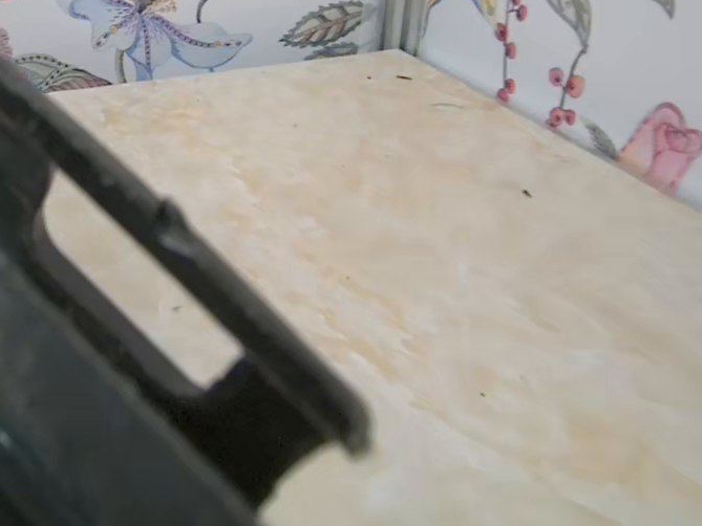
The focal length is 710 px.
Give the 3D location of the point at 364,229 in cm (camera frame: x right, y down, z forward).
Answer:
(0.5, -2.0, 46.5)

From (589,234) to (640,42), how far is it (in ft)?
0.55

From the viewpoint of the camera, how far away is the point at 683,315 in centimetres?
44.5

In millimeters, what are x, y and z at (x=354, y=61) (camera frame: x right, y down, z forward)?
(3, -177, 696)

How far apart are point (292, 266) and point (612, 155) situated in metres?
0.31

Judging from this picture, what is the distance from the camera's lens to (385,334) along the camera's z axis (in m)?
0.39

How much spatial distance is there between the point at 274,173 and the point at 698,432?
9.90 inches

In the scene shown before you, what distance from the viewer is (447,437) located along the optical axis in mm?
350

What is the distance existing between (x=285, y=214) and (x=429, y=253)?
84 millimetres

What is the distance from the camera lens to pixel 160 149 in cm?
51.8

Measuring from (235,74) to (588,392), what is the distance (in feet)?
1.26

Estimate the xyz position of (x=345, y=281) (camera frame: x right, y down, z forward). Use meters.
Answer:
(-0.006, 0.008, 0.422)

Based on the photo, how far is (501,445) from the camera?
1.155 feet

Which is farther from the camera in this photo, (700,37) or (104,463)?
(700,37)

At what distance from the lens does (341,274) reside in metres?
0.43

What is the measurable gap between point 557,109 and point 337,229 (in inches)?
10.81

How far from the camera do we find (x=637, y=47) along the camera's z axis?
58.7cm

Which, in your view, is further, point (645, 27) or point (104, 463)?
point (645, 27)

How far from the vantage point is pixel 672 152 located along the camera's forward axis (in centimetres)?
58.7

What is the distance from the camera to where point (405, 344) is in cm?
39.1
